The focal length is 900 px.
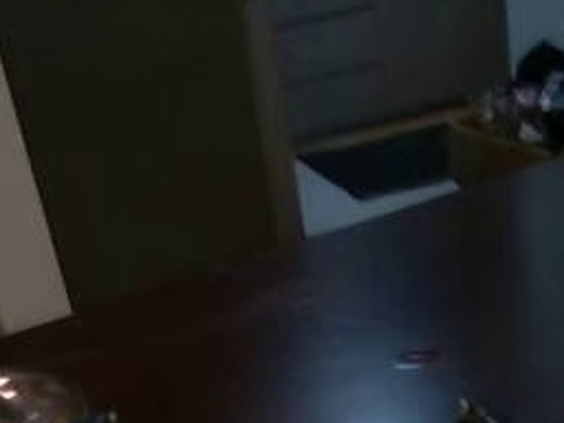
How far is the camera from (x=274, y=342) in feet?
2.018

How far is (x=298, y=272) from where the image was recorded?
74.0 centimetres

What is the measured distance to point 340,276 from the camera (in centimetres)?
71.3

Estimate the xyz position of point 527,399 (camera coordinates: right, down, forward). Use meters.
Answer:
(0.131, 0.101, 0.485)

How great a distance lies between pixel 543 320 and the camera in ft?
1.890

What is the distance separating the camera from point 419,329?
0.598m

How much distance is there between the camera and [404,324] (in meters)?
0.606

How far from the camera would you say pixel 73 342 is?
0.676 m

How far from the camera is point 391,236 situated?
30.88 inches

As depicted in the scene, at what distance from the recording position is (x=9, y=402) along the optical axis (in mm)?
451

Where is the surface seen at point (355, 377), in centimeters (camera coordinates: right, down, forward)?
(4.5, 10.2, 54.7)
